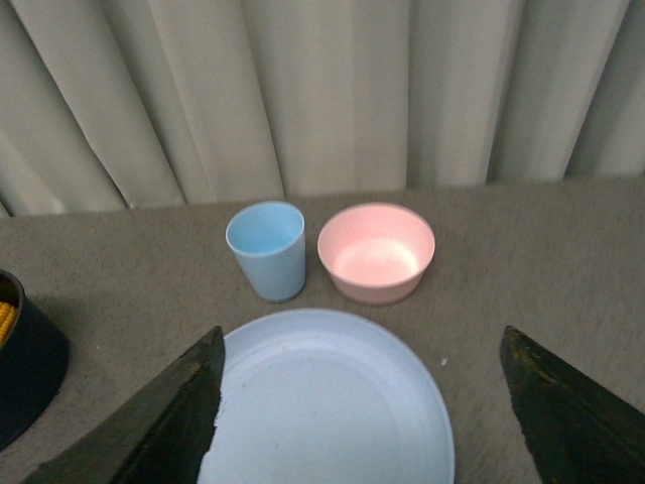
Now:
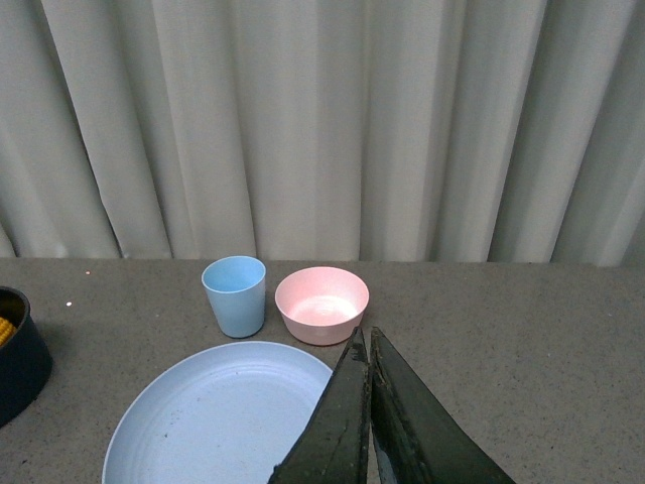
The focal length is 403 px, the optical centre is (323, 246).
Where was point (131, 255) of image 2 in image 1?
[138, 204]
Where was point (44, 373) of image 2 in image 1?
[61, 363]
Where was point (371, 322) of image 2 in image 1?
[435, 267]
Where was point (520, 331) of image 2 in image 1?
[622, 268]
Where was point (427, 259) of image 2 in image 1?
[489, 179]
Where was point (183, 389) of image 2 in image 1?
[224, 375]
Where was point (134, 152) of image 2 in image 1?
[117, 78]
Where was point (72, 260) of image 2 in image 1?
[72, 216]
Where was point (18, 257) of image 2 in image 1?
[12, 217]
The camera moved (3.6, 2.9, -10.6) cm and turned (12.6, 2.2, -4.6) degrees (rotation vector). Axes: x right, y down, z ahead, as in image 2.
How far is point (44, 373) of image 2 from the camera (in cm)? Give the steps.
In image 1: (61, 363)
Lens distortion: small
Corrected for the turn = (61, 363) rotated by (-12.6, -2.2, 4.6) degrees = (0, 447)
Parallax in y = 447 - 373 = 74 px
Pixels from centre = 447 - 246 = 201 px
Depth = (focal length * move down - pixels from centre * move ahead) / parallax = (403 * 2.9 - 201 * (-10.6)) / 74 = (1168.7 - (-2130.6)) / 74 = 3299.3 / 74 = 44.6 cm
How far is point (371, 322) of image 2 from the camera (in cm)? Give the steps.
In image 1: (435, 267)
Lens distortion: small
Corrected for the turn = (435, 267) rotated by (-12.6, -2.2, 4.6) degrees = (417, 366)
Parallax in x = 417 - 371 = 46 px
Pixels from centre = 417 - 323 = 94 px
Depth = (focal length * move right - pixels from centre * move ahead) / parallax = (403 * 3.6 - 94 * (-10.6)) / 46 = (1450.8 - (-996.4)) / 46 = 2447.2 / 46 = 53.2 cm
